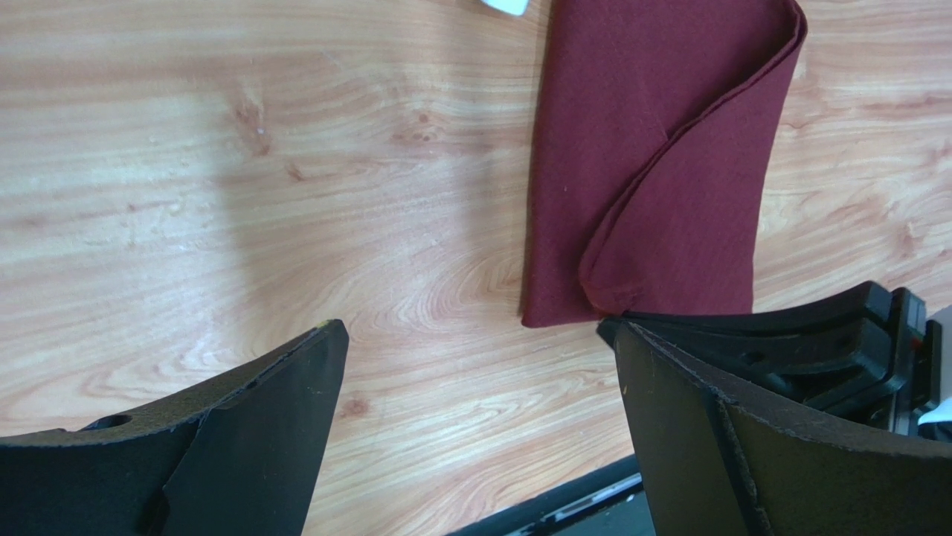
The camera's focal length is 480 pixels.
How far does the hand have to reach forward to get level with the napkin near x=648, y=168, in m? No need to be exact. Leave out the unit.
0.20
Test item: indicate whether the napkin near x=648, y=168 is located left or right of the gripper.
right
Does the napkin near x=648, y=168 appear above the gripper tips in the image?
yes
